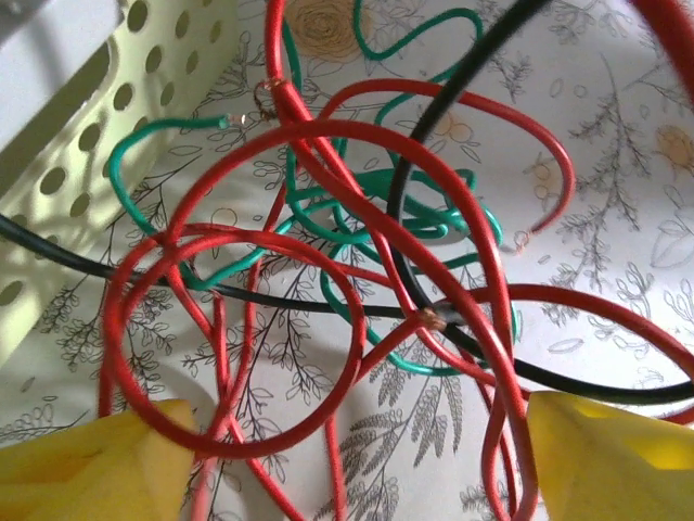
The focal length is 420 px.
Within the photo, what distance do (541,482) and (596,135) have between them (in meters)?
0.151

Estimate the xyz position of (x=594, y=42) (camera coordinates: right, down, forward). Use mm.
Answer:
(113, -101, 194)

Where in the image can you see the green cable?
(419, 221)

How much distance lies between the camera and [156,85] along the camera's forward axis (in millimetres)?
134

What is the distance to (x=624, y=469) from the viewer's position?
62 mm

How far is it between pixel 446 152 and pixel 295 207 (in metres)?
0.066

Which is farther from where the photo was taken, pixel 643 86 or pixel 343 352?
pixel 643 86

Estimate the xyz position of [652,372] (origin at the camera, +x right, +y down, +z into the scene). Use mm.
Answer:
(110, 41, 152)

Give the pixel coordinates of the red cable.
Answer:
(475,100)

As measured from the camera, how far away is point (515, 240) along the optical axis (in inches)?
6.32

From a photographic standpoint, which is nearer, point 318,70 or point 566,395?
point 566,395

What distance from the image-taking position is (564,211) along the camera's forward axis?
16.7 cm

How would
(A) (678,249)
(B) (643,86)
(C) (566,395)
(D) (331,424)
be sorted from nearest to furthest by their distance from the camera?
1. (C) (566,395)
2. (D) (331,424)
3. (A) (678,249)
4. (B) (643,86)

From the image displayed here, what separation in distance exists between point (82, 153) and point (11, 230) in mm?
31

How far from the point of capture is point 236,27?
16.5 centimetres

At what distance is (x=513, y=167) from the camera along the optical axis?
17.0 centimetres

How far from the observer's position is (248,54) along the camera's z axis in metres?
0.169

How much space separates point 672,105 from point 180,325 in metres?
0.227

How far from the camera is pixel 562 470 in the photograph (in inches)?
3.12
